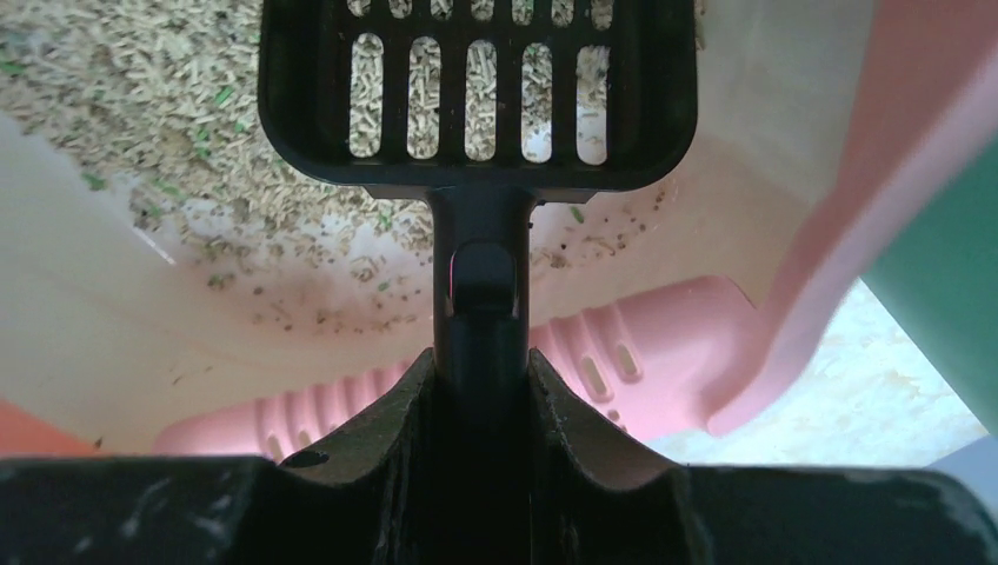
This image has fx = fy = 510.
1. Move the litter box @ (680, 314), not the camera: which way, horizontally, gets it centred in the image?
(A) left
(B) right
(A)
2. In the picture, would the black slotted scoop @ (483, 194) be moved right or left to get to the litter box @ (680, 314)?
(A) left
(B) right
(B)
3. Would 2.9 cm of travel straight ahead put the fingertips short of the litter box @ (680, 314)?
(A) No
(B) Yes
(A)
4. For reaching the black slotted scoop @ (483, 194), does the litter box @ (680, 314) go up or down in the picture?
(A) up
(B) down
(A)
